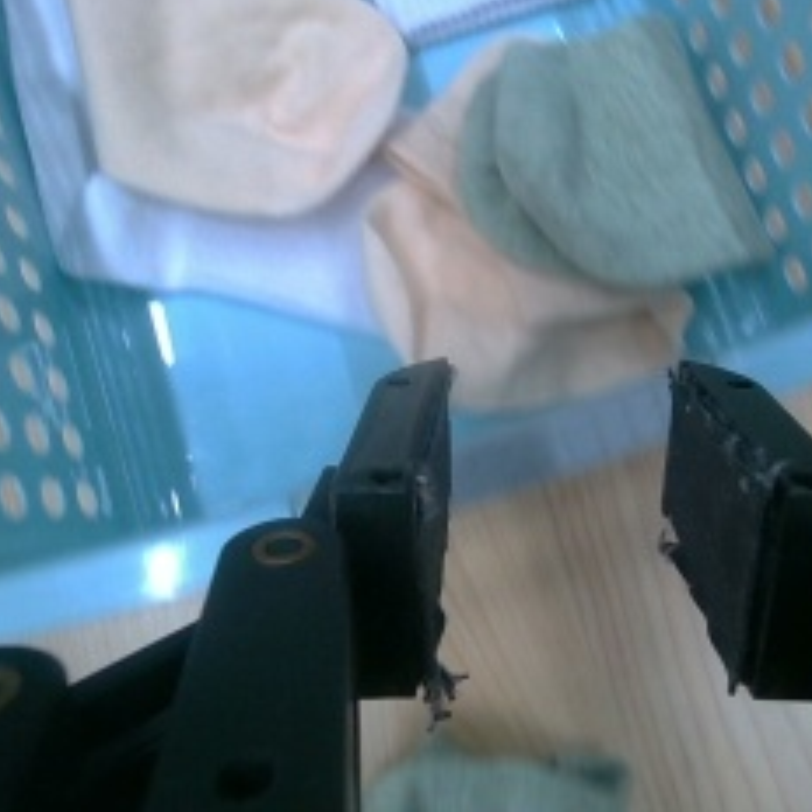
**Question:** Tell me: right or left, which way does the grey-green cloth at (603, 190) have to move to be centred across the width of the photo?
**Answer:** left

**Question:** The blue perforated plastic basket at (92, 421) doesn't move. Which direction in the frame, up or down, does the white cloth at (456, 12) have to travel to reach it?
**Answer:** down

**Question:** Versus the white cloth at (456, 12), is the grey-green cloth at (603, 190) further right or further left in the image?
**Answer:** right

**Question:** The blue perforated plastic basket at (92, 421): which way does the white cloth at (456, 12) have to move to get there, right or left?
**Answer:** left

